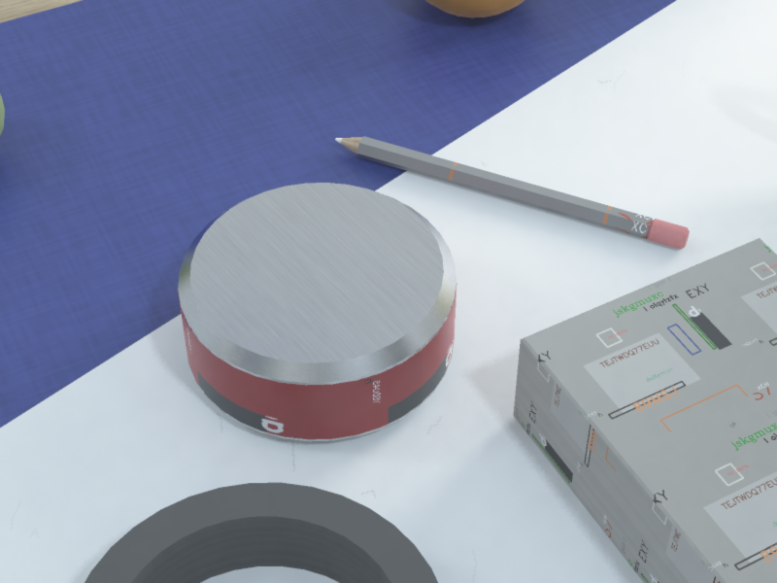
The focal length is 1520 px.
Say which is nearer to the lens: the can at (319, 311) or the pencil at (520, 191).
The can.
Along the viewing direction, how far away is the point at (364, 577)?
41 cm.
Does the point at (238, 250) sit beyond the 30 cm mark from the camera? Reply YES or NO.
YES.
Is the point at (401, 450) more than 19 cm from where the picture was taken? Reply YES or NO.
YES.
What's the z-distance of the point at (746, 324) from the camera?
44 cm.
